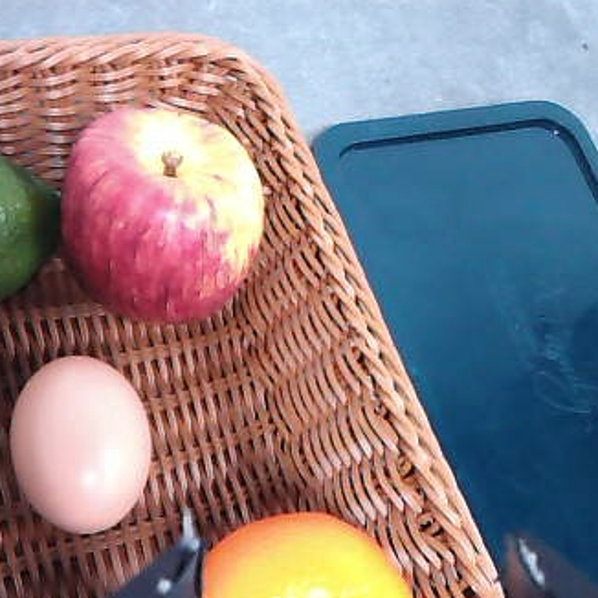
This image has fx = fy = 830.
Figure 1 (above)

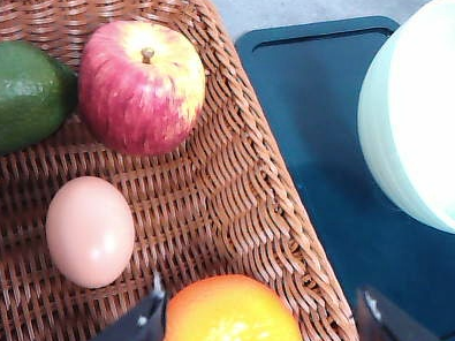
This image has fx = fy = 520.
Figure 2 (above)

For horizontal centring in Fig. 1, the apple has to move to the right.
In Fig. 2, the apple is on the left.
